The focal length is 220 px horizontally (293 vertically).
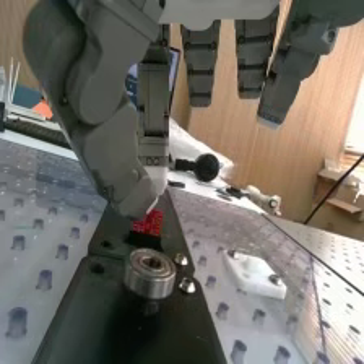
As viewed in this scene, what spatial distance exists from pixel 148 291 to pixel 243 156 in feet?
9.228

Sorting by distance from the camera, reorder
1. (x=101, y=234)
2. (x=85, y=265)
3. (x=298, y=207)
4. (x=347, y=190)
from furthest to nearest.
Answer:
(x=298, y=207), (x=347, y=190), (x=101, y=234), (x=85, y=265)

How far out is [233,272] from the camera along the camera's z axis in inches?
6.63

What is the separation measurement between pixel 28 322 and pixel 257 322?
0.116 metres

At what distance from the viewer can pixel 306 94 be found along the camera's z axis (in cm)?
288.8

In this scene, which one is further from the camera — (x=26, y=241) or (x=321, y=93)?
(x=321, y=93)

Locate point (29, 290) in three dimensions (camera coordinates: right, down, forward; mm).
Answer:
(-72, 38, 103)

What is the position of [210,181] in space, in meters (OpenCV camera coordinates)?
(0.118, 0.000, 1.014)

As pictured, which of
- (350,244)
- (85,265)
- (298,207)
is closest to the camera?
(85,265)

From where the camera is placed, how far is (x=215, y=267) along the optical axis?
0.576ft

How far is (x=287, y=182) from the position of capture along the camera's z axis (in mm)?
3012

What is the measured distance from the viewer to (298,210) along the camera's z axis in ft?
10.228

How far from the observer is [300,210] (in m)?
3.124

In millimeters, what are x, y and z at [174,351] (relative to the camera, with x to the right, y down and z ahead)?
(-4, 50, 86)

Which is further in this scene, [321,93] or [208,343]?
[321,93]

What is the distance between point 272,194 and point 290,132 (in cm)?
65.3

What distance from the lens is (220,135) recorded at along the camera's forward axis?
2673mm

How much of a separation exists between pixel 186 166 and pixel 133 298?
91.8 cm

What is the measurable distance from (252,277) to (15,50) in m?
3.058

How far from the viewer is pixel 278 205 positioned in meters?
2.696

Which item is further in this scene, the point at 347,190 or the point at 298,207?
the point at 298,207

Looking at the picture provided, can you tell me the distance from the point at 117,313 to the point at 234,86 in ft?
9.024

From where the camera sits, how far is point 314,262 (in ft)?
0.840
